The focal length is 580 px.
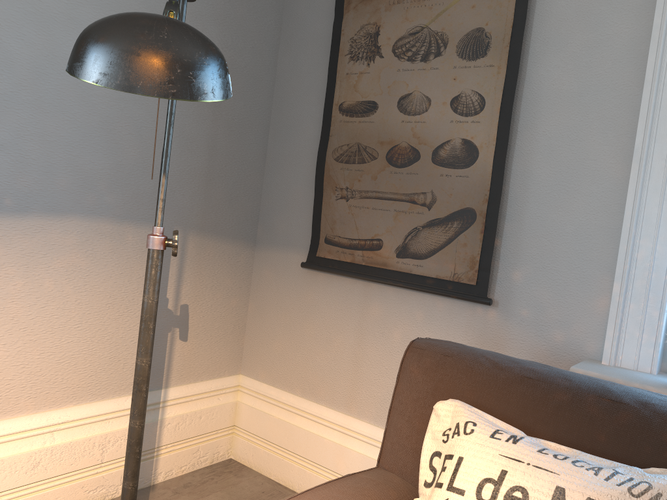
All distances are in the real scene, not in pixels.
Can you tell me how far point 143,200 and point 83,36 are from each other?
1.60m

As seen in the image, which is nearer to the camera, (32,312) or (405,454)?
(405,454)

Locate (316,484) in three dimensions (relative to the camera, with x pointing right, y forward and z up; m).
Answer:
(-0.07, 2.21, -0.91)

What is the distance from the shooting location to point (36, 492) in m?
1.83

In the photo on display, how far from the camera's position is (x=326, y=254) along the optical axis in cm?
223

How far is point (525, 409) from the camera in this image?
3.83 ft

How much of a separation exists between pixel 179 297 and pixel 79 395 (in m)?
0.49

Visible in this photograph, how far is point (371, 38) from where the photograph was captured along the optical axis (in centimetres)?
212

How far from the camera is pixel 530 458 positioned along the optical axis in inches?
39.9

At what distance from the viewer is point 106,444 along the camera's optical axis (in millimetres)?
1998

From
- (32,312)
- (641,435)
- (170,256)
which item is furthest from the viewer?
(170,256)

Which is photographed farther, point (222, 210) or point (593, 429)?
point (222, 210)

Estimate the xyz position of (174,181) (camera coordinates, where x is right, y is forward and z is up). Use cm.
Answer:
(-59, 213, 24)

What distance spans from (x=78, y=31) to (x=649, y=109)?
1.68 metres

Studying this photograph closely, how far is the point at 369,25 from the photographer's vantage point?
2122 millimetres

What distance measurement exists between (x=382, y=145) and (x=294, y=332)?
834 mm

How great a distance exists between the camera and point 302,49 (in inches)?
93.7

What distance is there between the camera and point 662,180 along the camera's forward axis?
5.10 feet

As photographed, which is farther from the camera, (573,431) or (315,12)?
(315,12)

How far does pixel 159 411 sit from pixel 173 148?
0.99 metres

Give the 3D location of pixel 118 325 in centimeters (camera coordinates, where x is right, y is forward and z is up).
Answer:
(-75, 203, -28)

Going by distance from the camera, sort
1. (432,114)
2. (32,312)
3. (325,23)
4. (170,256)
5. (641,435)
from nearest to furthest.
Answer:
(641,435), (32,312), (432,114), (170,256), (325,23)

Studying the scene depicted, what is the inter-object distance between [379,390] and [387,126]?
0.95 metres
